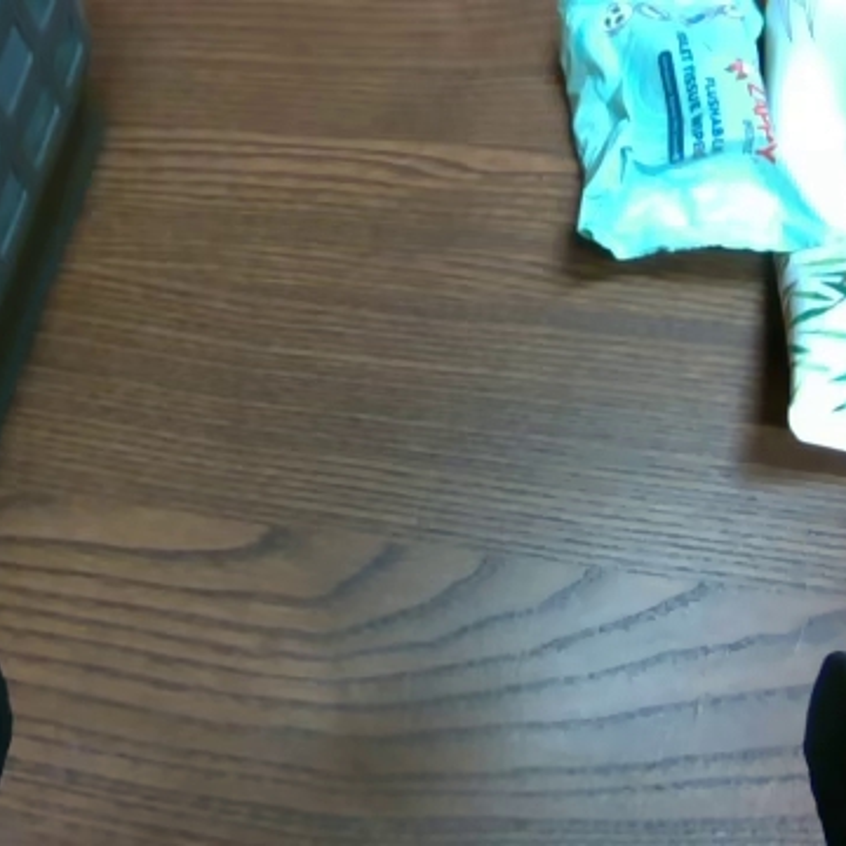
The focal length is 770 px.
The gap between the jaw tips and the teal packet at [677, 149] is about 9 inches.
